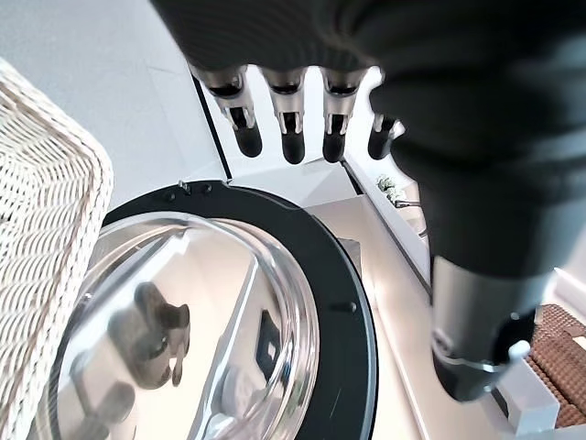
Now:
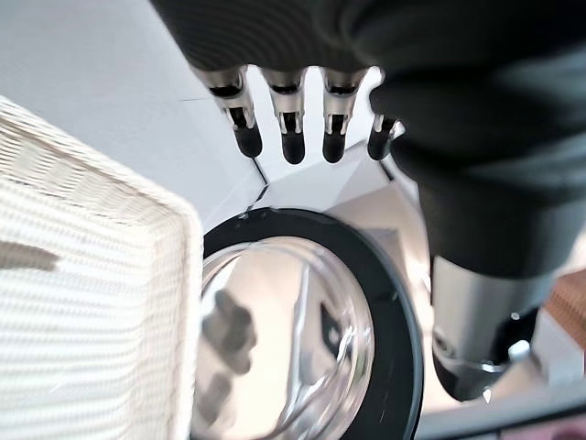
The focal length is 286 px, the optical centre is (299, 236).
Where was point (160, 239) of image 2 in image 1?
[51, 185]
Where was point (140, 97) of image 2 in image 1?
[98, 47]
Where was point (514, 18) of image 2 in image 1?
on the gripper
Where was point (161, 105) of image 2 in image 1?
[122, 64]
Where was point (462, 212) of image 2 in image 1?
on the gripper
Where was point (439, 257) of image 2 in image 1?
on the gripper
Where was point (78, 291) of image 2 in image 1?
out of view
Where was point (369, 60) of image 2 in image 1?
on the gripper
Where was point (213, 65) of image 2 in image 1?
on the gripper
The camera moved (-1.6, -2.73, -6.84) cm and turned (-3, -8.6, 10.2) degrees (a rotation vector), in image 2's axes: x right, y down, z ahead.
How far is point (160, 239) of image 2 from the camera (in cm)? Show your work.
Match in image 1: (51, 185)
Lens distortion: small
Without the rotation = (51, 185) rotated by (3, 8.6, -10.2) degrees = (111, 213)
Parallax in x = 111 − 160 = -49 px
Pixels from centre = 111 − 299 = -188 px
Depth = (focal length × move right − pixels from centre × move ahead) ÷ parallax = (286 × (-1.6) − (-188) × (-6.84)) ÷ (-49) = (-457.6 − 1285.92) ÷ (-49) = -1743.52 ÷ (-49) = 35.6 cm
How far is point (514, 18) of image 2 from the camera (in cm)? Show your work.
Match in image 1: it moves with the camera, so can't triangulate
Depth by eye ≈ 3.9 cm
